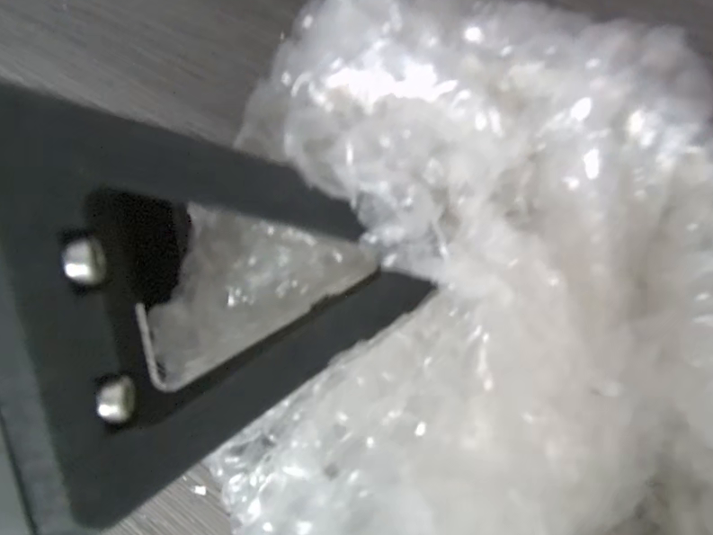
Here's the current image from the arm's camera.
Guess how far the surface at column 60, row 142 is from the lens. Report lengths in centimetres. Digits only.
10.2
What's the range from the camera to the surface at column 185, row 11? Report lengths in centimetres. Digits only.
24.0
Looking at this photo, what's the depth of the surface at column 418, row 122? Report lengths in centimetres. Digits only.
10.8
